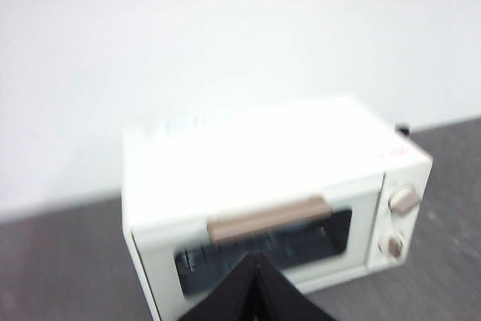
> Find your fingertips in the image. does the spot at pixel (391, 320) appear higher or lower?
lower
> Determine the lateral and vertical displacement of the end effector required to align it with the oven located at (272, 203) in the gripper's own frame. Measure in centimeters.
right by 1.9, down by 7.9
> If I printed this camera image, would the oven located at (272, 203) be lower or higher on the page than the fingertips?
higher
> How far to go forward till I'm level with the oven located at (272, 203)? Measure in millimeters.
259
